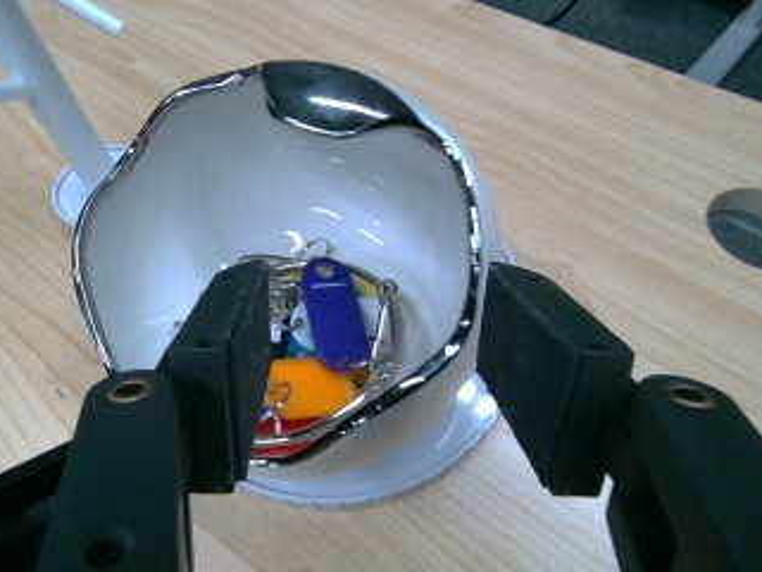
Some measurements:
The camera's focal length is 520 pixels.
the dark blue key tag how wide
Around 2.0 cm.
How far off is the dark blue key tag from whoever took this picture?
Around 19.9 cm.
